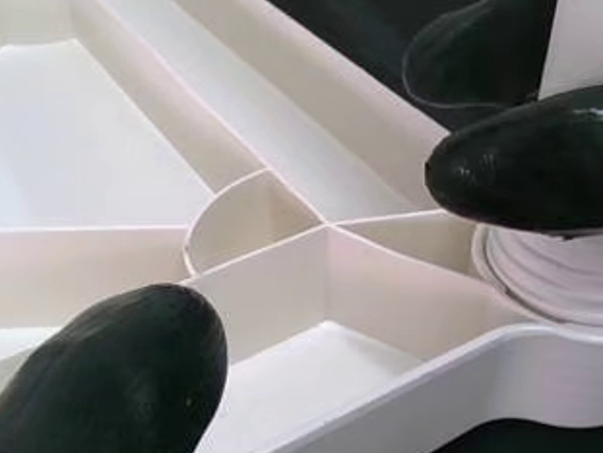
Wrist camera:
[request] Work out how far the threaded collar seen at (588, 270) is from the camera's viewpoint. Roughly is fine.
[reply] 15 cm
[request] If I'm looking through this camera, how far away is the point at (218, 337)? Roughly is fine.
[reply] 10 cm
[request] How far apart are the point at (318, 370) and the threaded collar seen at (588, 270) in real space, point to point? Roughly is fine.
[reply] 6 cm
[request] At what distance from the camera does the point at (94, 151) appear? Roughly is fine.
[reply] 25 cm
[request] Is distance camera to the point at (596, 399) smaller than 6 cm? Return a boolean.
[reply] false
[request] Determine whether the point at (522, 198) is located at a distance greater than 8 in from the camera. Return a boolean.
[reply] false
